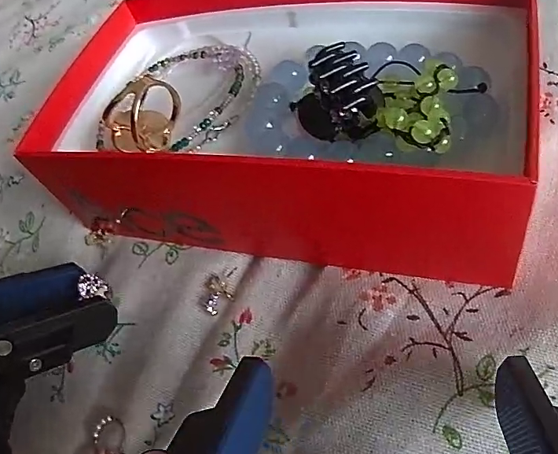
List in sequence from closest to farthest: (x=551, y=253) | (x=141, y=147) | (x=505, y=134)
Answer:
(x=505, y=134), (x=551, y=253), (x=141, y=147)

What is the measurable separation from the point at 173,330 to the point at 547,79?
0.183 metres

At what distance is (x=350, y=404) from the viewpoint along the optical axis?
5.23 inches

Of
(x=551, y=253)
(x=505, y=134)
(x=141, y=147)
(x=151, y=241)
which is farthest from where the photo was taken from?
(x=151, y=241)

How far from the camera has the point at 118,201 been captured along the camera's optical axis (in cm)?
17.3

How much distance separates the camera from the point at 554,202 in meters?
0.151

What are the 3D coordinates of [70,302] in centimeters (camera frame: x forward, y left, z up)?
(17.6, 8.3, -2.8)

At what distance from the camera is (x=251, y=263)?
177mm

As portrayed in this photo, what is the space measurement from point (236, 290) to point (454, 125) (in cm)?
9.4

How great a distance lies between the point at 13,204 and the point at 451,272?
8.53 inches

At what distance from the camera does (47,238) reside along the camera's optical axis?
214 millimetres

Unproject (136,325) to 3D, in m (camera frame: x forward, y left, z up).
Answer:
(0.177, 0.056, -0.036)

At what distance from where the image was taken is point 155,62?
207 mm

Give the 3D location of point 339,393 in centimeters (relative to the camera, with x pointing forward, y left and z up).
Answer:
(13.6, -1.7, -4.9)

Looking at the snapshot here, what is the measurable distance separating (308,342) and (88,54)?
154 mm

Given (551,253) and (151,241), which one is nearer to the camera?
(551,253)

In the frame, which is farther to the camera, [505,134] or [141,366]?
[141,366]

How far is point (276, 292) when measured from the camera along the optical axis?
0.554 ft

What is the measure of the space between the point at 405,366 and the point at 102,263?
0.435ft

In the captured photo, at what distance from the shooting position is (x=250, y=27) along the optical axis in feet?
0.633

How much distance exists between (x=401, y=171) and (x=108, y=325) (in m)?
0.126

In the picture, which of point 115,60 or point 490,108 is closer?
point 490,108

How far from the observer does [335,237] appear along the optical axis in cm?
14.5
